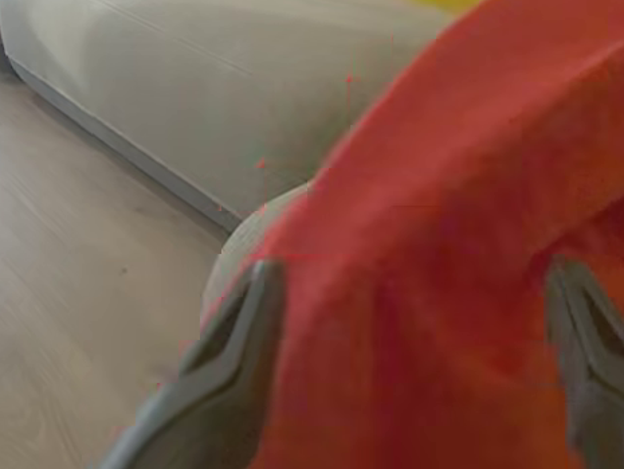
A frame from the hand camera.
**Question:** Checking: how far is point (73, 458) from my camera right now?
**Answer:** 80.3 cm

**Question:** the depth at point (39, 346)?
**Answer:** 96.6 cm

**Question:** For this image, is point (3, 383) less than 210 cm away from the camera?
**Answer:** yes

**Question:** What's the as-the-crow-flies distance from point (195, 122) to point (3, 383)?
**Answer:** 43.6 cm

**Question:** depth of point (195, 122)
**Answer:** 105.4 cm

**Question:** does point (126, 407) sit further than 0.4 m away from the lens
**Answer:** yes

